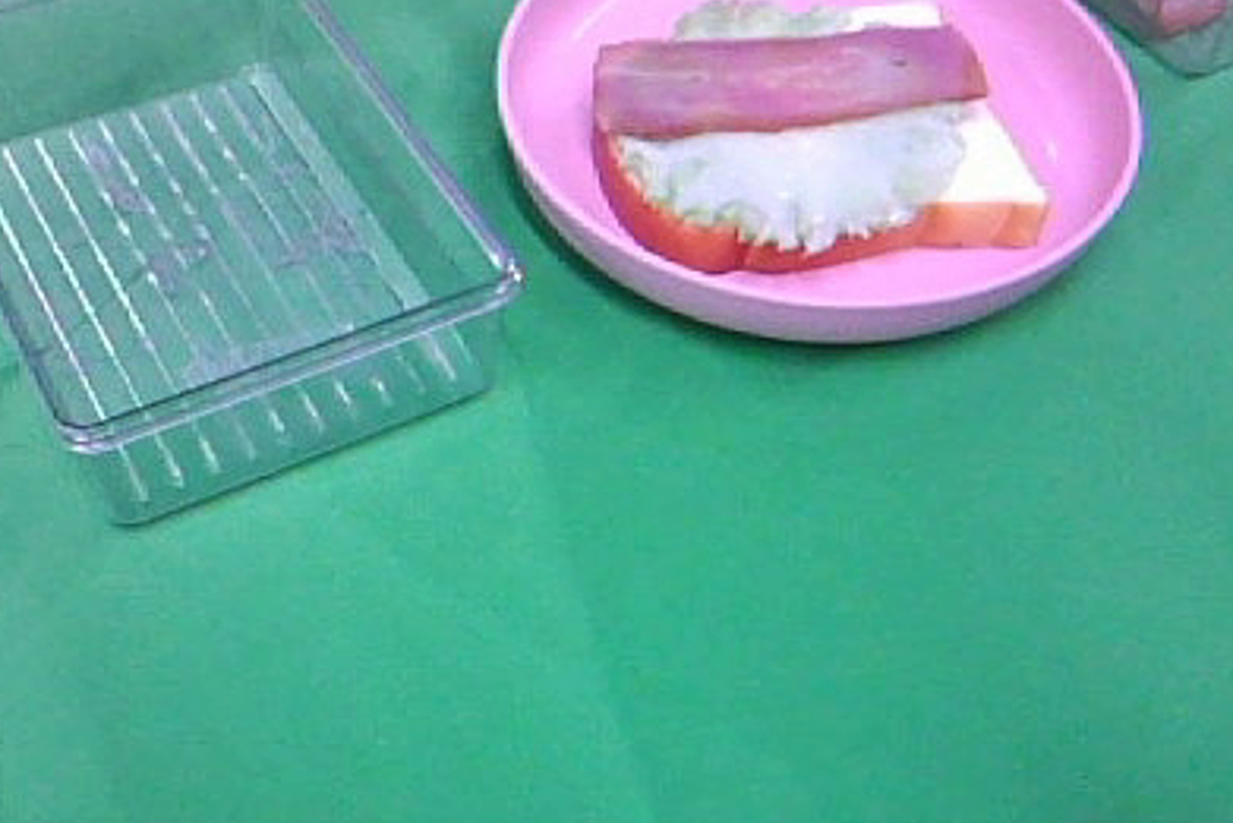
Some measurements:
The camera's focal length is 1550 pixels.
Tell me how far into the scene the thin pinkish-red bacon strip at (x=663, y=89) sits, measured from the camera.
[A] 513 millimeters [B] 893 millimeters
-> A
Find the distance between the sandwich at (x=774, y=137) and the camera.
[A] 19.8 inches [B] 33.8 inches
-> A
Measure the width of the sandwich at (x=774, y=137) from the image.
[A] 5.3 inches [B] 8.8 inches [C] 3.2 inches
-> A
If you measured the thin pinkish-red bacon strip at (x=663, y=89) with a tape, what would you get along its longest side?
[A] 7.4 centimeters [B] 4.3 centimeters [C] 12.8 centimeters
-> C
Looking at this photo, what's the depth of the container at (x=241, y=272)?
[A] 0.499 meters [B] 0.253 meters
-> A
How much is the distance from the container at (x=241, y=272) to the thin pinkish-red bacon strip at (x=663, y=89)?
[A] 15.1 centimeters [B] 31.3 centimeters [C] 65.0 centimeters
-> A
